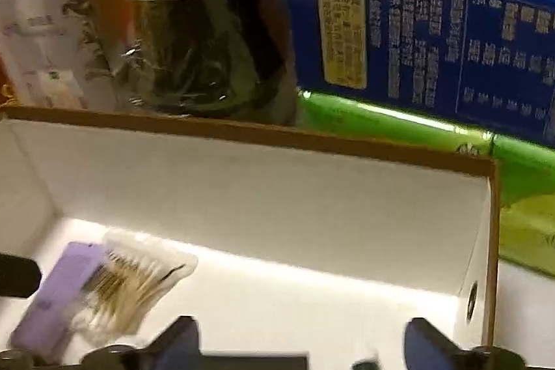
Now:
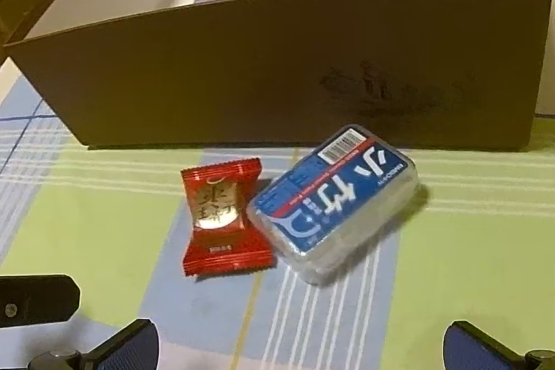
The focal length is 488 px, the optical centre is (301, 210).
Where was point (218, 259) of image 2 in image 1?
out of view
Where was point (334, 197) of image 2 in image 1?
out of view
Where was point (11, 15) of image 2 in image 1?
out of view
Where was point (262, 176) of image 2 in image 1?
out of view
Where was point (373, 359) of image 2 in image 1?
out of view
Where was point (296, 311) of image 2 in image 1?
out of view
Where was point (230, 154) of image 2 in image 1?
out of view
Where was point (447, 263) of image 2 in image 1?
out of view
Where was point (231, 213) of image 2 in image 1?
out of view
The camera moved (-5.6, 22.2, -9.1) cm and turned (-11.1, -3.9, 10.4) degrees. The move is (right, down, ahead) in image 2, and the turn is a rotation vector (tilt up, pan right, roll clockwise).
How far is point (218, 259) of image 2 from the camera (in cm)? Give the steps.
Same point in image 1: out of view, so can't triangulate
Depth ≈ 27.1 cm
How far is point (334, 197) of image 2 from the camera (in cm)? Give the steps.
Same point in image 1: out of view, so can't triangulate
Depth ≈ 25.6 cm
